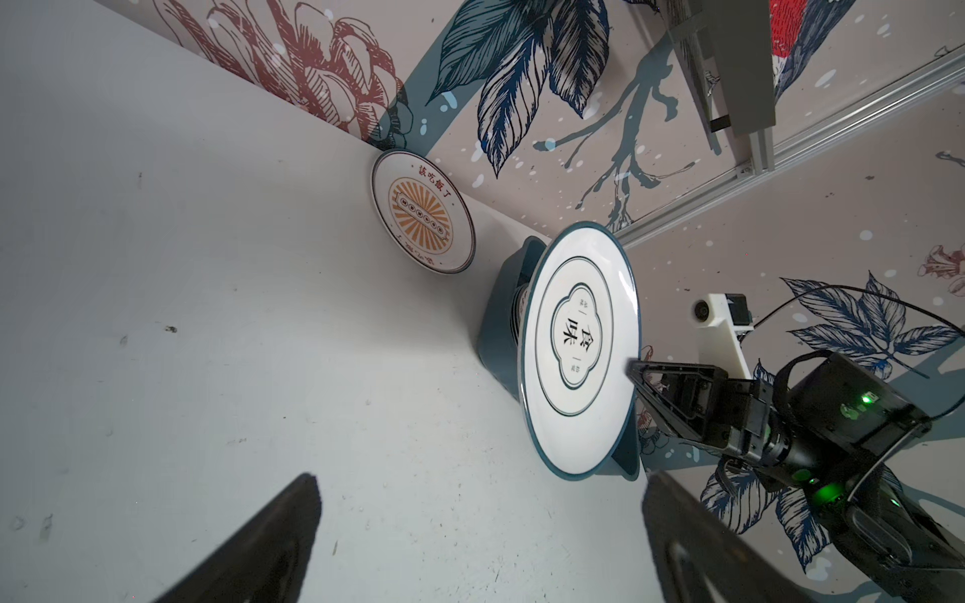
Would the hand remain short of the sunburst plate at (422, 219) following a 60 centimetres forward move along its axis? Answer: No
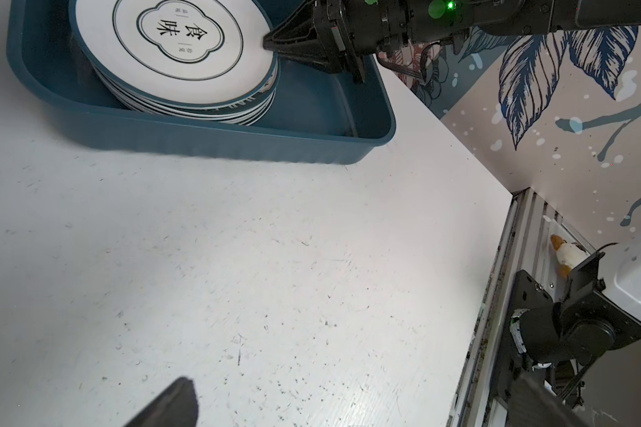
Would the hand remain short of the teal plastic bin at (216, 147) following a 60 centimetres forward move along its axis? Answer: No
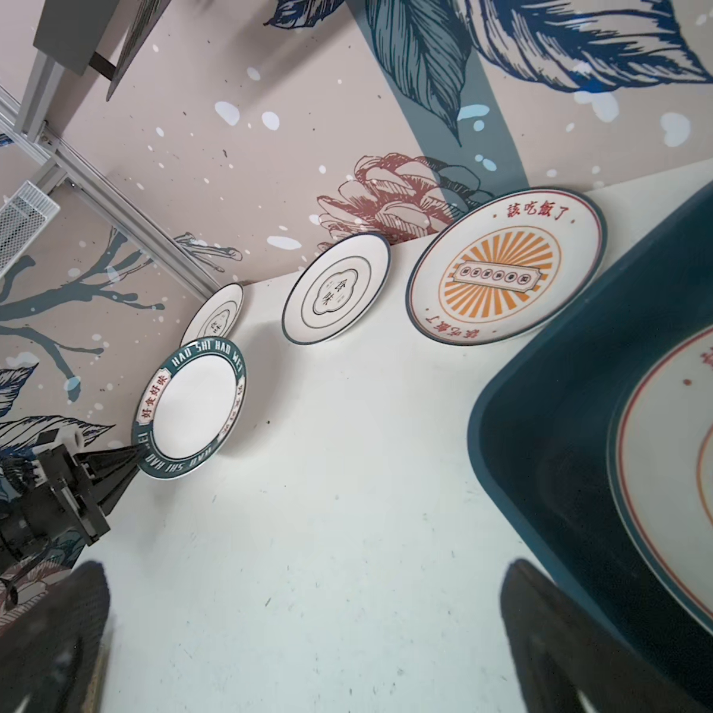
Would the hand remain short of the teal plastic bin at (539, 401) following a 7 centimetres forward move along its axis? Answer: Yes
